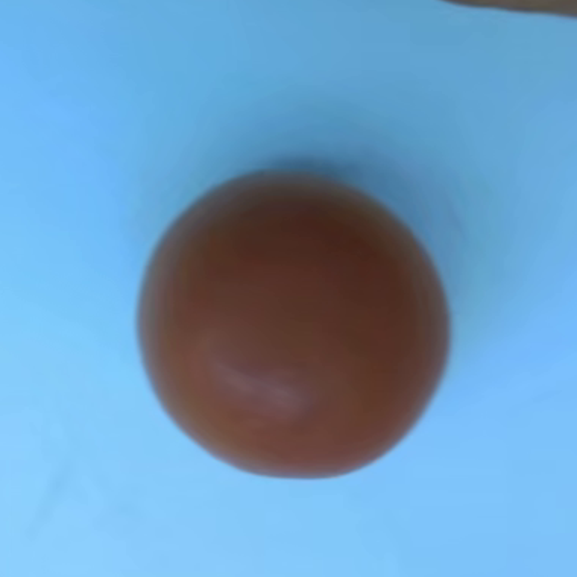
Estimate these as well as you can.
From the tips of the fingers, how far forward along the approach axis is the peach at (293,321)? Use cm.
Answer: around 5.7 cm
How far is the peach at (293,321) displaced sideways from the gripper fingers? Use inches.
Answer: right 0.4 in
